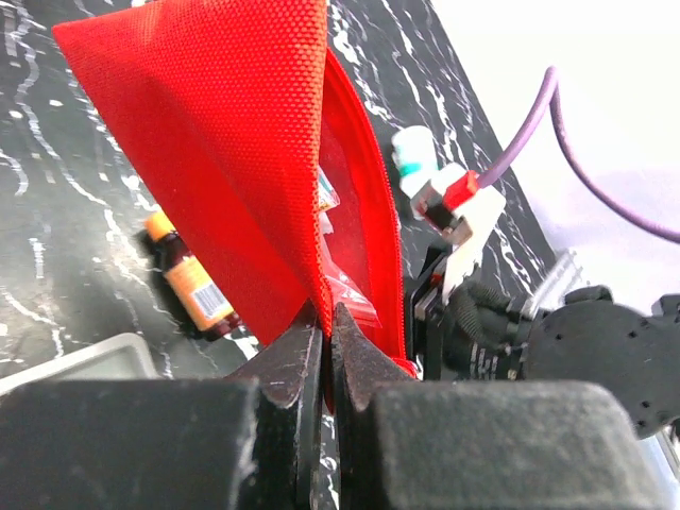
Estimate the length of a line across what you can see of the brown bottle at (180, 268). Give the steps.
Actual span ~ 9.7 cm
Edge pixels: (146, 220), (226, 333)
Apparent span = sqrt((226 - 146)**2 + (333 - 220)**2) = 138 px
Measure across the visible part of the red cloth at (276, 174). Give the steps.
Actual span ~ 8.1 cm
Edge pixels: (168, 215), (374, 138)
Apparent span = sqrt((374 - 168)**2 + (215 - 138)**2) = 220 px
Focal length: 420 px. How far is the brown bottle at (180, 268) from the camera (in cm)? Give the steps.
Distance from the camera = focal length * actual span / apparent span = 420 * 9.7 / 138 = 29.5 cm
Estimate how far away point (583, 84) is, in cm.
59.4
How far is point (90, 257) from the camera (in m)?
0.288
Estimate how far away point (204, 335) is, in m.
0.299
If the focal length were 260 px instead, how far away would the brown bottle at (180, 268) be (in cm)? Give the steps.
Distance from the camera = focal length * actual span / apparent span = 260 * 9.7 / 138 = 18.3 cm
